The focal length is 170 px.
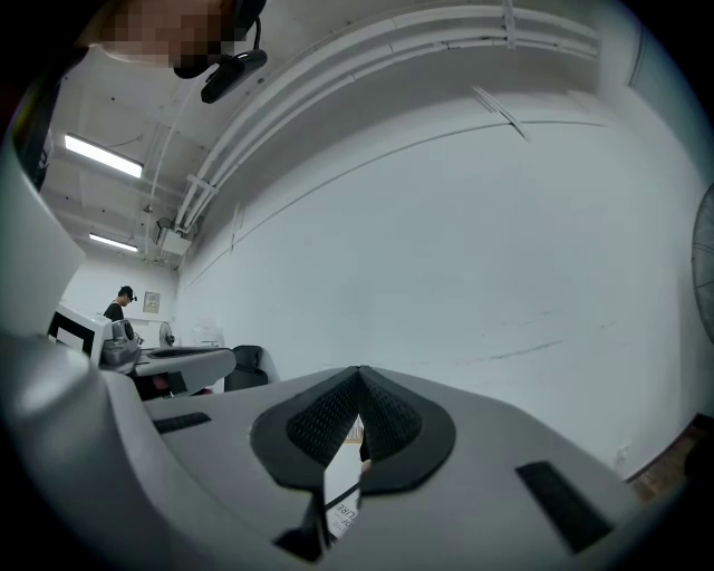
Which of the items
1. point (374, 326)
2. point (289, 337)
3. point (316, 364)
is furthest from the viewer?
point (289, 337)

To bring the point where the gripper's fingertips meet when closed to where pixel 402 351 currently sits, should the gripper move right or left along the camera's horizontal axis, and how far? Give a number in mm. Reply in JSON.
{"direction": "right", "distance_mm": 178}

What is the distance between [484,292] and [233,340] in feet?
5.850

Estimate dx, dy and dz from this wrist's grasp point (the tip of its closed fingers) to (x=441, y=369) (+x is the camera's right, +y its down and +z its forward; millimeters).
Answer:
(313, 269, 447)

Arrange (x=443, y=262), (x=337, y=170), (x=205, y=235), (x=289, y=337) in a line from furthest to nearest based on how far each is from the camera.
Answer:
1. (x=205, y=235)
2. (x=337, y=170)
3. (x=289, y=337)
4. (x=443, y=262)

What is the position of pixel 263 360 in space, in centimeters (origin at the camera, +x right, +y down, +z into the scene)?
(-65.4, 53.0, 100.8)

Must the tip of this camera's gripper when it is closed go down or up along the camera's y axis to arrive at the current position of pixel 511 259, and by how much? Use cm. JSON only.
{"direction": "up", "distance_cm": 14.5}

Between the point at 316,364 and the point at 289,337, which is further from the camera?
the point at 289,337

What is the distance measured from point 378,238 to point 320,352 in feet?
2.094

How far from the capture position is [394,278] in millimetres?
711

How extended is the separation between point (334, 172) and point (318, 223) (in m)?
0.415

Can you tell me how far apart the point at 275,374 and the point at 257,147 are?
6.000 feet

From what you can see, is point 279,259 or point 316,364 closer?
point 316,364

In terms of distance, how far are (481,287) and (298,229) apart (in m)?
1.084

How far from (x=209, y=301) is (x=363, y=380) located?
2484 millimetres

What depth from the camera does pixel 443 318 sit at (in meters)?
0.590

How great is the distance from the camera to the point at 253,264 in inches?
50.07

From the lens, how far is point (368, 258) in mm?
787

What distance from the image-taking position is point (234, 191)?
6.667ft

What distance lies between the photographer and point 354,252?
0.832m

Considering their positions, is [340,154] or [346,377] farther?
[340,154]

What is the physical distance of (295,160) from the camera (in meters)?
1.374

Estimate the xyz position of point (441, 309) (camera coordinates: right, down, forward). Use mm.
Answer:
(311, 98, 601)

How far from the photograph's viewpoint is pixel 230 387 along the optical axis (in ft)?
3.093

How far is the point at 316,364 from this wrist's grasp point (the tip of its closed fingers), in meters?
0.819

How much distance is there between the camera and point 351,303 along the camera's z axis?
782mm

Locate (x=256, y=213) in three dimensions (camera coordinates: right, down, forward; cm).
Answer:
(-104.0, -70.7, 147.4)
